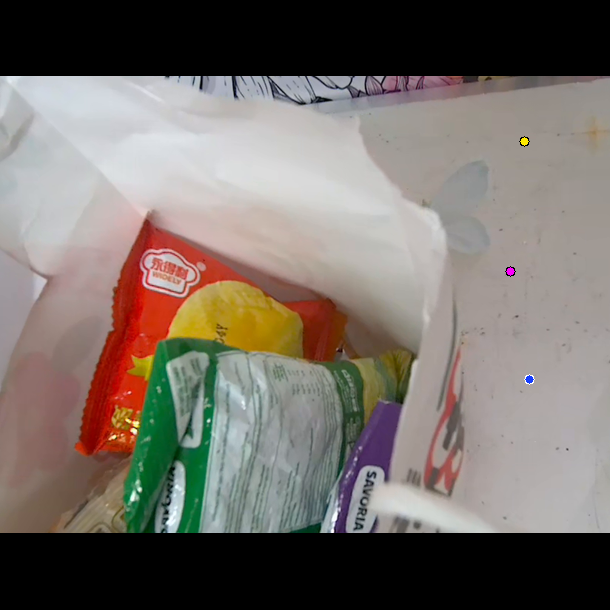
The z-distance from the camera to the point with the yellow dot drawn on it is 408 mm.
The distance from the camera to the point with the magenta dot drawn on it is 364 mm.
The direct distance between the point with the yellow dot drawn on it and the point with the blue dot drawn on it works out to 193 mm.
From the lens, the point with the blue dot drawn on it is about 326 mm away.
